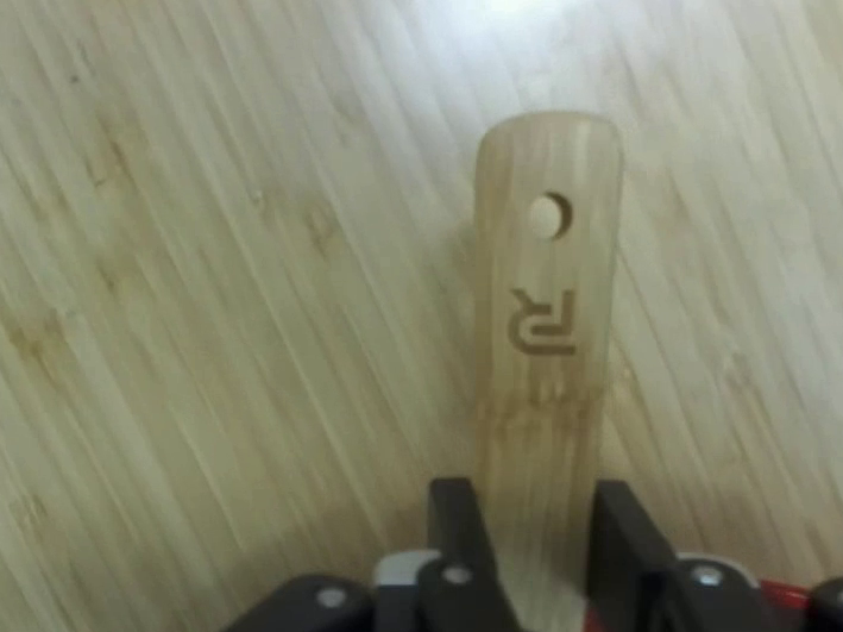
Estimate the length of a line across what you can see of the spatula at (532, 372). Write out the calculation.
Actual size: about 2.3 cm
Edges: (476, 370), (610, 376)
Apparent size = sqrt((610 - 476)^2 + (376 - 370)^2) = 134 px
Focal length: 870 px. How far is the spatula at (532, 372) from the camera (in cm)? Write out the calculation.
Depth = focal length * actual size / apparent size = 870 * 2.3 / 134 = 14.9 cm
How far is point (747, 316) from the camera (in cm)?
19.7
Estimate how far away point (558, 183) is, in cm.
14.3
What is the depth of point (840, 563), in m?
0.206
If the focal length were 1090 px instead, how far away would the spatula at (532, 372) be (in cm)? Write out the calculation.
Depth = focal length * actual size / apparent size = 1090 * 2.3 / 134 = 18.7 cm
